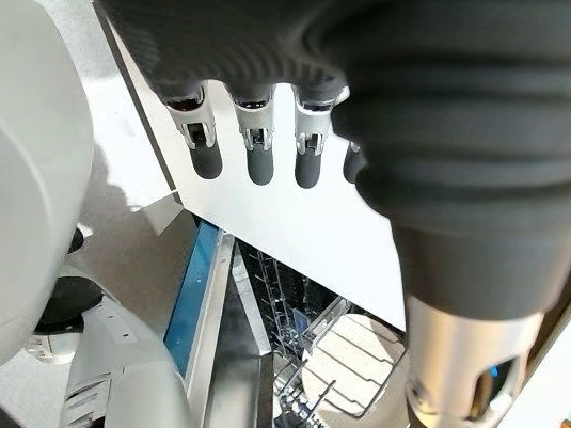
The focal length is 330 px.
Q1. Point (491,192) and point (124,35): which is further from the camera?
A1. point (124,35)

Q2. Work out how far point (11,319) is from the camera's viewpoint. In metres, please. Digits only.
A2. 0.140

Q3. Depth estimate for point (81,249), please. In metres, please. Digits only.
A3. 0.726

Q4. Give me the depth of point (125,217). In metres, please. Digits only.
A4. 0.755

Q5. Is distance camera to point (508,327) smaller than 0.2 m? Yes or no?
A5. yes

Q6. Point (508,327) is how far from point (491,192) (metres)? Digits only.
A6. 0.031

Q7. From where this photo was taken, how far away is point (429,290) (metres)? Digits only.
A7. 0.069

